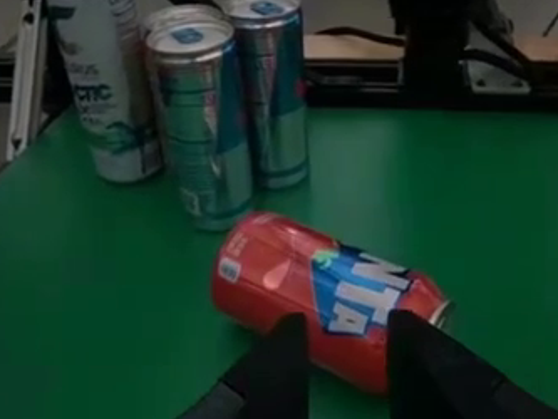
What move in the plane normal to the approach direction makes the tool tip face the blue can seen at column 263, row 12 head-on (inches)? Move the gripper 0.9 inches left and 2.8 inches up.
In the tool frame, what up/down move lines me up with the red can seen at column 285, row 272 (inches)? The up/down offset of the red can seen at column 285, row 272 from the tool axis, in the end effector's frame, is 2.2 inches down.
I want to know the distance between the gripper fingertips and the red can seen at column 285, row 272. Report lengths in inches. 6.4 inches in a straight line.
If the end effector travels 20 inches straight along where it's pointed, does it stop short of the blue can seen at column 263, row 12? no
